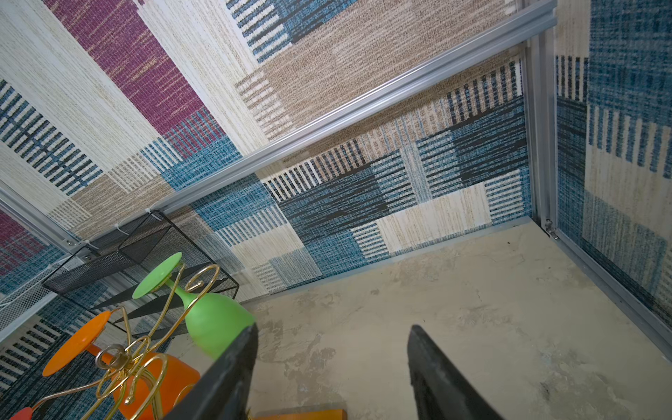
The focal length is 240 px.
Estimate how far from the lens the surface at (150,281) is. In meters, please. Its depth is about 0.33 m.
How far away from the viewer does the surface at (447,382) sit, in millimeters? Looks like 66 mm.
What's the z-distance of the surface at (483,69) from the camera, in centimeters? Roughly 42 cm from the viewpoint.
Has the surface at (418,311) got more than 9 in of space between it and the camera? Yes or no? Yes.
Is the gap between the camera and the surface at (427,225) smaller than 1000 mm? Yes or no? Yes.
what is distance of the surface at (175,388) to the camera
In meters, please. About 0.34 m.
